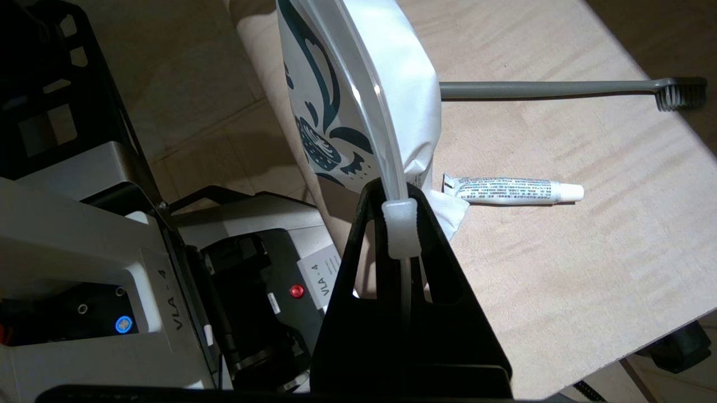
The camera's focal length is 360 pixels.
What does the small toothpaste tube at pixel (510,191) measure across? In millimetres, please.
15 millimetres
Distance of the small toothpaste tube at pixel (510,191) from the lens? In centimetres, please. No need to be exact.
20 centimetres
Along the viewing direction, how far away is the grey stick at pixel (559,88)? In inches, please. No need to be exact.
8 inches
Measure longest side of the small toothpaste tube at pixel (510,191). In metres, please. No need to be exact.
0.08 metres
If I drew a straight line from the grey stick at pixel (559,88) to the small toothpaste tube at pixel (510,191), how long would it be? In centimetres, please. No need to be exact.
7 centimetres
